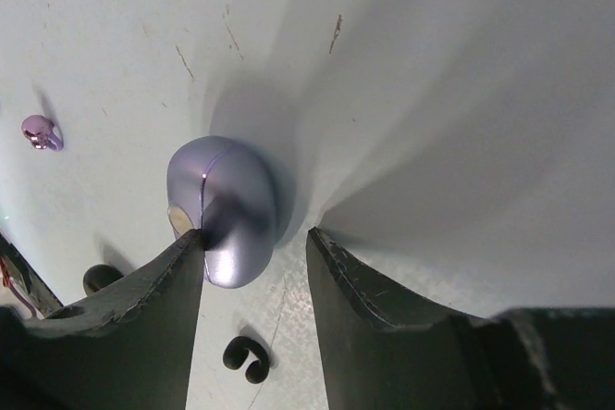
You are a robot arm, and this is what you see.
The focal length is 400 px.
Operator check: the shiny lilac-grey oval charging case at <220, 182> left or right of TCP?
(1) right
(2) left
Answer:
(2)
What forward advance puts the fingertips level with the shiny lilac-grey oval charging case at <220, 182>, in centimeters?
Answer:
0.8 centimeters.
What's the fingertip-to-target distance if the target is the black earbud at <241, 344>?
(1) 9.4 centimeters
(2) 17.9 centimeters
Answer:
(1)
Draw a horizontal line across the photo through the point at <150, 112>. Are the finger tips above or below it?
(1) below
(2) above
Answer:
(1)
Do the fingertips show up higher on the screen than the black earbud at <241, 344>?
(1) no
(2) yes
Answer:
(2)
